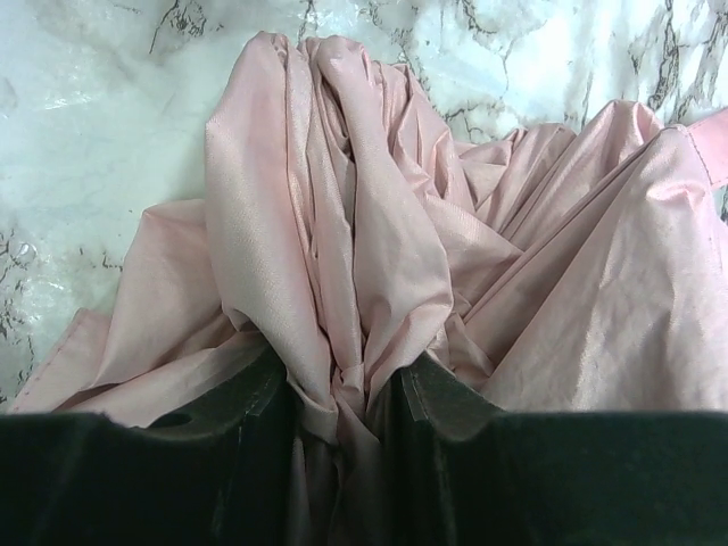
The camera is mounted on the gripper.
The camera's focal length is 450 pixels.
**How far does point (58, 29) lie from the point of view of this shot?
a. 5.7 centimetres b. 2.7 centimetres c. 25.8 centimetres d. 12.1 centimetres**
d. 12.1 centimetres

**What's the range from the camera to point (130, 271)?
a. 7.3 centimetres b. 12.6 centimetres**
b. 12.6 centimetres

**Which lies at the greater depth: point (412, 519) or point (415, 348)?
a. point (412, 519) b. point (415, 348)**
b. point (415, 348)

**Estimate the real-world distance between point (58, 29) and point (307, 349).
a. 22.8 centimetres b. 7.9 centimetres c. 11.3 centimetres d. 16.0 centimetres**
c. 11.3 centimetres

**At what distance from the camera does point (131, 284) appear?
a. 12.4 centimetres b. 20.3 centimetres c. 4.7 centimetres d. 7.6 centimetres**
a. 12.4 centimetres

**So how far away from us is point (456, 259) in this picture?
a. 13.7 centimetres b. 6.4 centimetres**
a. 13.7 centimetres

